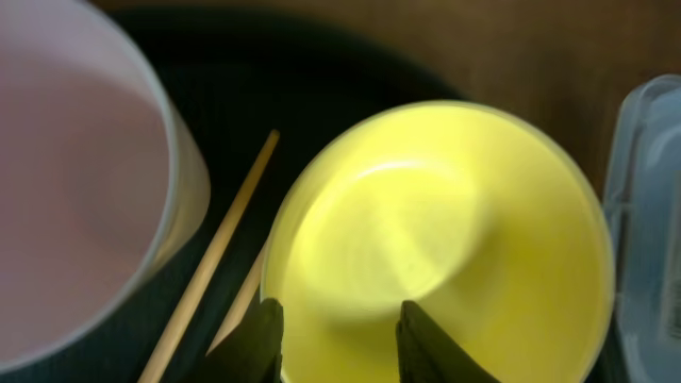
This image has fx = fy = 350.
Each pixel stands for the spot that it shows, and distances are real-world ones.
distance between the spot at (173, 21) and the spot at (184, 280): 11.3 centimetres.
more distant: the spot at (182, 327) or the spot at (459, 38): The spot at (459, 38).
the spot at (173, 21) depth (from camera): 15.1 centimetres.
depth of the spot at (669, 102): 18.7 centimetres.
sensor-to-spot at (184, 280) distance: 14.8 centimetres.
